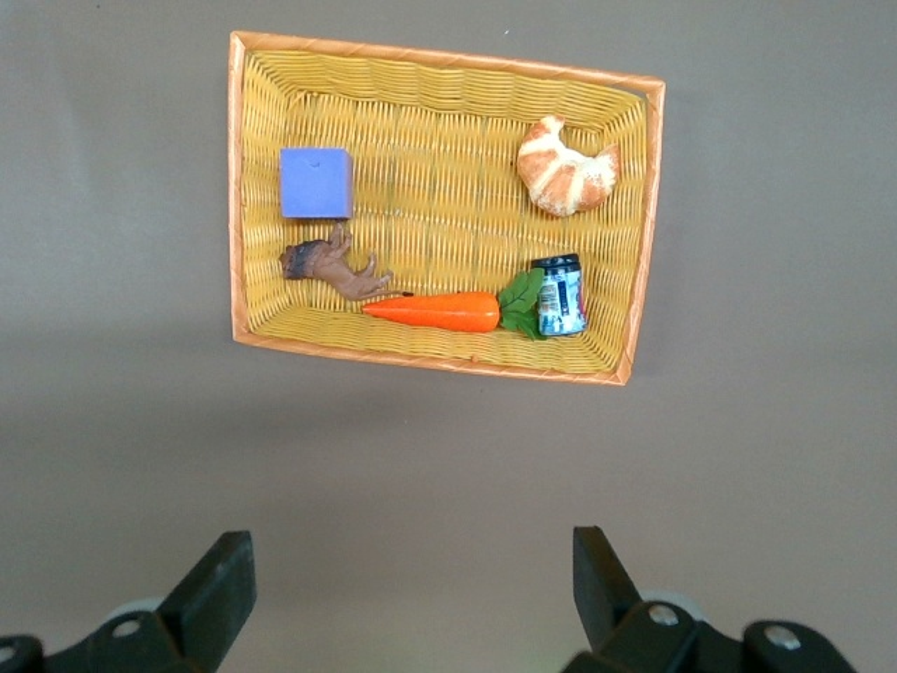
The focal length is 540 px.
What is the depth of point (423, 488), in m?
0.612
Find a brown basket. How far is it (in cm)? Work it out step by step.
Pixel: (430, 125)
Opposite edges: (231, 189), (652, 232)
Size in the image = sqrt((652 - 231)**2 + (232 - 189)**2) = 423 px
True size ~ 39.2 cm
Depth = focal length * true size / size in the image = 540 * 39.2 / 423 = 50.0 cm
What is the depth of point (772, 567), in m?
0.625
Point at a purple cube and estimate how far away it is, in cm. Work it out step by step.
Pixel: (316, 174)
Opposite edges: (281, 182), (351, 182)
Size in the image = 351 - 281 = 70 px
True size ~ 6.5 cm
Depth = focal length * true size / size in the image = 540 * 6.5 / 70 = 50.1 cm
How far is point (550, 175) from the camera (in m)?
0.516
